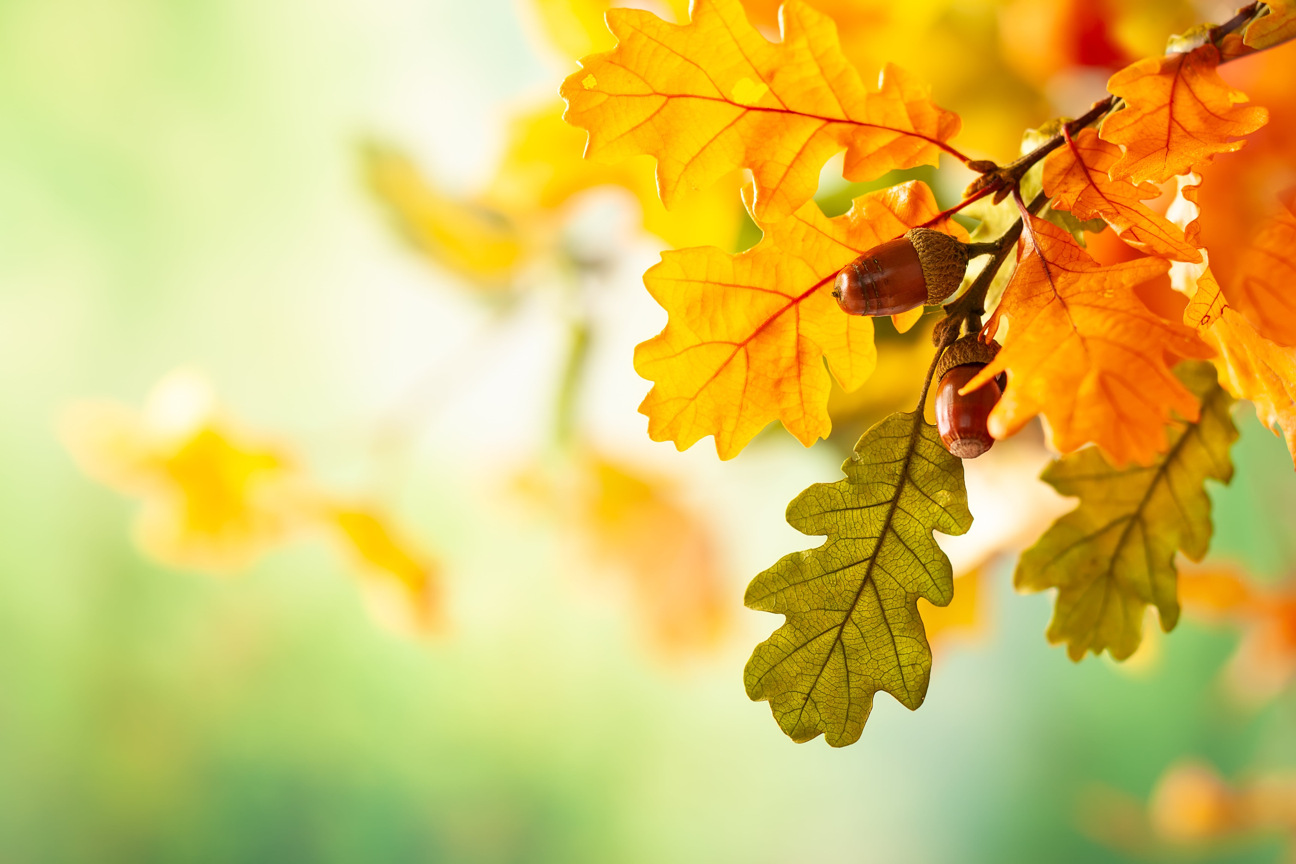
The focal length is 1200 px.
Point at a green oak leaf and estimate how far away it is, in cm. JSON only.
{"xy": [861, 584], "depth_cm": 24.9}
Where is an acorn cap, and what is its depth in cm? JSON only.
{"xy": [938, 262], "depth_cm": 22.8}
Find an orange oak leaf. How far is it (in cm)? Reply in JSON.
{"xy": [767, 325], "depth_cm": 24.1}
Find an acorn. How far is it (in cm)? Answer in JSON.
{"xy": [902, 274], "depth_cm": 22.3}
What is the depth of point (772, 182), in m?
0.240
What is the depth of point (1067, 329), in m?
0.213
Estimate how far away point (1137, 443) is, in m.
0.202
